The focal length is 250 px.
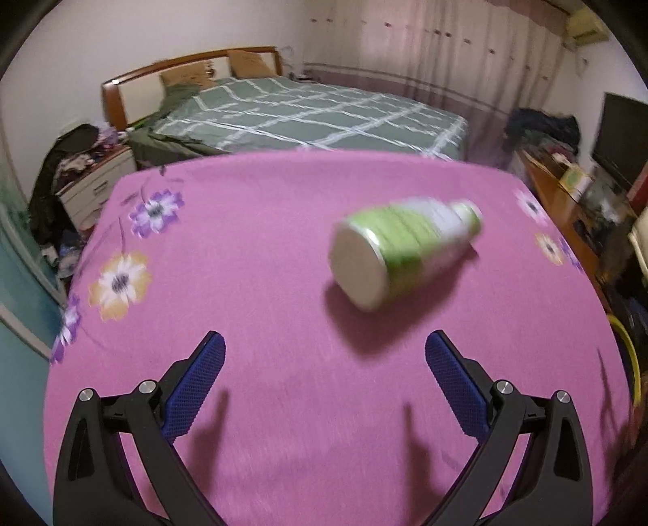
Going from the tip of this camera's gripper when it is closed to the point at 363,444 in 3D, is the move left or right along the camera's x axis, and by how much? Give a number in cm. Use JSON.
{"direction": "right", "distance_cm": 2.2}

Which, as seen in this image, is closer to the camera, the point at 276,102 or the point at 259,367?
the point at 259,367

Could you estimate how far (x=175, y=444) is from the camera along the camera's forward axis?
0.094 meters

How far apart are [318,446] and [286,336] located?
0.225 feet

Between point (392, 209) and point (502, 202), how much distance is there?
242mm

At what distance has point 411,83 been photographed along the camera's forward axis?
6.830 ft

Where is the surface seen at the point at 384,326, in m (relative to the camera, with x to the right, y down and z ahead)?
(0.041, 0.039, 0.154)

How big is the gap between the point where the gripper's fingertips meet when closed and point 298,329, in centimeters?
2.4

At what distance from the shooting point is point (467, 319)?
0.158 meters

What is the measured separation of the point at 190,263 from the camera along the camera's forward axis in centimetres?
17.8

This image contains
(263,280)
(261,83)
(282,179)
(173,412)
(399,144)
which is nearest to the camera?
(173,412)

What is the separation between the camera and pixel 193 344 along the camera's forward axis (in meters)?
0.137

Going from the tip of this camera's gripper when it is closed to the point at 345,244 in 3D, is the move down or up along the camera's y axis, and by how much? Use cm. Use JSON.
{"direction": "up", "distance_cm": 4.7}

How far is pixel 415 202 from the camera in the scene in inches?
6.43

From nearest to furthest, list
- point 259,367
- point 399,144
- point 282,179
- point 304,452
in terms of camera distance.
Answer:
point 304,452
point 259,367
point 282,179
point 399,144

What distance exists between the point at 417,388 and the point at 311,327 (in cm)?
7.6

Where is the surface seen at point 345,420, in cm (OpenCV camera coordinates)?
(1.3, 8.2, 11.5)

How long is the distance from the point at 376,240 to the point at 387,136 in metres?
0.947

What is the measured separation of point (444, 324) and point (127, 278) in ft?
0.824

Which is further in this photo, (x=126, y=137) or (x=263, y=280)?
(x=126, y=137)

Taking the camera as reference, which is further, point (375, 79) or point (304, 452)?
point (375, 79)

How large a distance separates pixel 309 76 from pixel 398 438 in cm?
358.0

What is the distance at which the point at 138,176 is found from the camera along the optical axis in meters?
0.245

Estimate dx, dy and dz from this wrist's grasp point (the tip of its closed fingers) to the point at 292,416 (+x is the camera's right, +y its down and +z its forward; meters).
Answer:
(-0.015, 0.045, -0.016)

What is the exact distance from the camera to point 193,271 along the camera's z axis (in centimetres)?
17.4

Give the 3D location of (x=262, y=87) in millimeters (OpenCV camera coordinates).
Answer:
(-494, -1498, 1647)

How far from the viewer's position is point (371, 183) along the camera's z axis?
254mm
